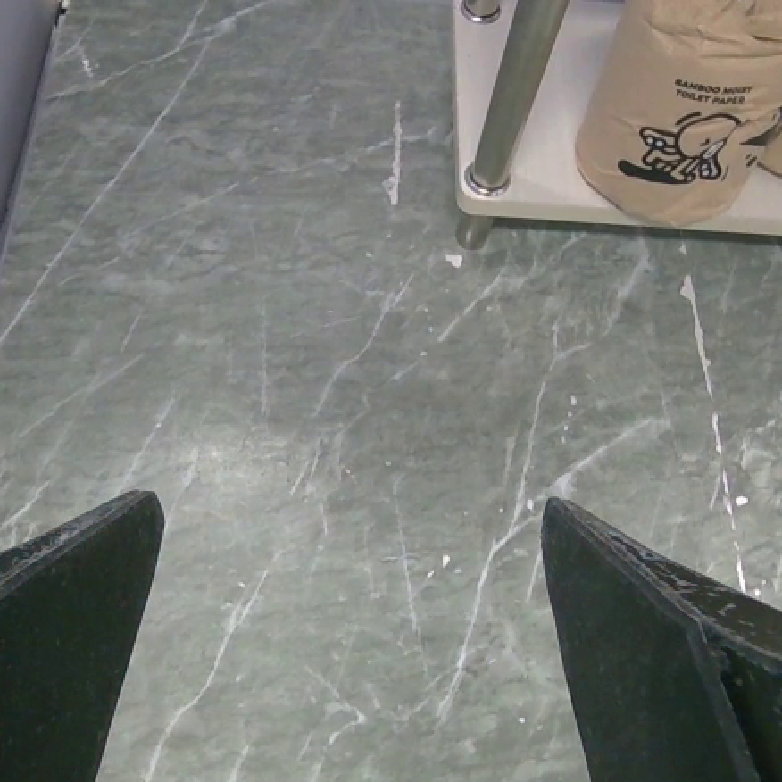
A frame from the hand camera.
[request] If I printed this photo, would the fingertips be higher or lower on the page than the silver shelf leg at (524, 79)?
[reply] lower
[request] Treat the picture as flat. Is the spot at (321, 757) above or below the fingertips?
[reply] below
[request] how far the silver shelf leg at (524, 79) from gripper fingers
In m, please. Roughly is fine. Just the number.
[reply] 0.32
